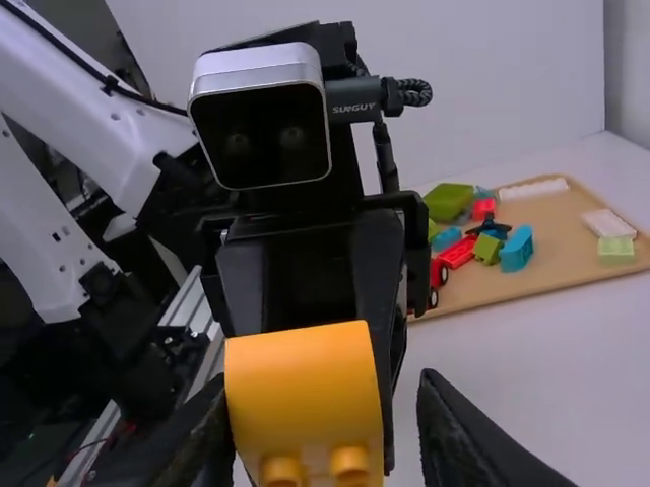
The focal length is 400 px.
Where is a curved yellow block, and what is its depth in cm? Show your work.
Location: (301, 386)
Edge pixels: (230, 422), (379, 402)
Apparent size = √((379 − 230)² + (422 − 402)²) = 150 px
Actual size ≈ 3.1 cm
Depth = focal length × actual size ÷ apparent size = 400 × 3.1 ÷ 150 = 8.3 cm
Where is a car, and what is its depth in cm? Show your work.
Location: (439, 276)
Edge pixels: (438, 305), (439, 259)
Apparent size = √((439 − 438)² + (305 − 259)²) = 46 px
Actual size ≈ 5.9 cm
Depth = focal length × actual size ÷ apparent size = 400 × 5.9 ÷ 46 = 51.3 cm
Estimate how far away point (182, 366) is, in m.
0.48
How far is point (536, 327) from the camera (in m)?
0.41
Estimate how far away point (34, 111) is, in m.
0.25
